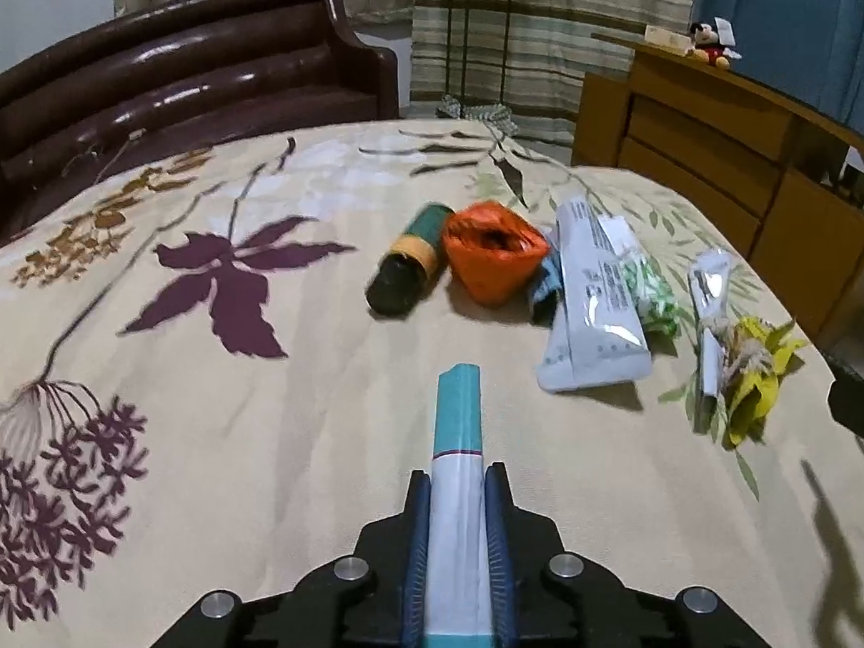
Give me the depth of the orange wrapper at column 495, row 251.
Answer: about 181mm
What's the minimum gripper opening that fits around the orange wrapper at column 495, row 251?
Answer: about 43mm
For this image, determine the depth of the floral bedspread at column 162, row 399.
Answer: about 148mm
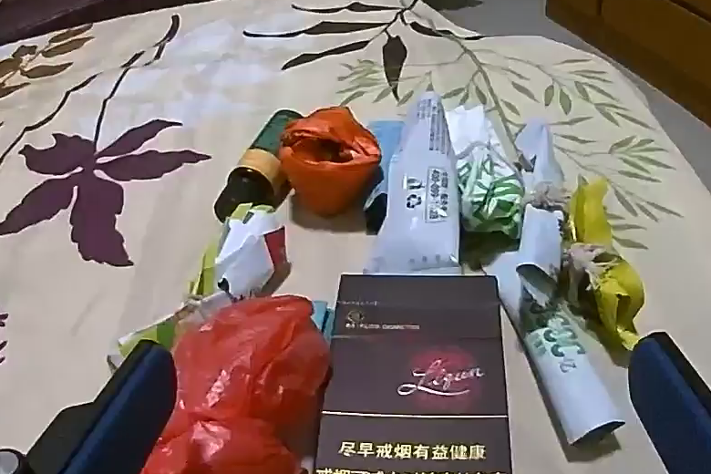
Give me the depth of the orange bag at column 328, row 151.
Answer: about 242mm
What's the minimum gripper opening that fits around the orange bag at column 328, row 151?
Answer: about 41mm
For this image, determine the depth of the yellow wrapper at column 617, row 287.
Answer: about 182mm
